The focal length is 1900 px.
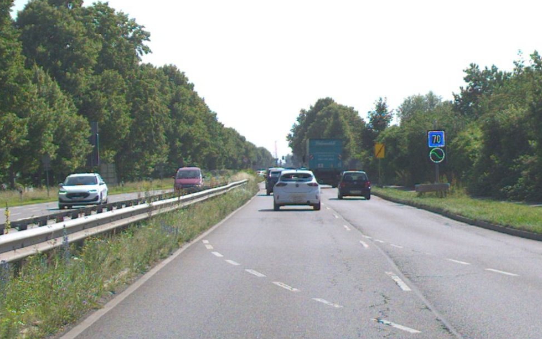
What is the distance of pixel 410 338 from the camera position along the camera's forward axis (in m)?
17.1

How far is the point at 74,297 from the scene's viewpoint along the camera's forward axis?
1801 cm

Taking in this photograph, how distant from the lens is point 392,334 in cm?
1741

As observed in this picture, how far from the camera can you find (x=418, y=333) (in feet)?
57.1

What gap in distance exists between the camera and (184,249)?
107 feet

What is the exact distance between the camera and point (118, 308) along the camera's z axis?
19.7m

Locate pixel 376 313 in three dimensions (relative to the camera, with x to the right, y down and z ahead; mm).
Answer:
(1095, 1480, 19575)

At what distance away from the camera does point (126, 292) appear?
72.9 ft

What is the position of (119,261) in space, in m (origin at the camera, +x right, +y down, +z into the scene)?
(-1.89, 1.13, 23.63)

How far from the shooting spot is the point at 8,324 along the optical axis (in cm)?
1555

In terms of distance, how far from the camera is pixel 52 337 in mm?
15997
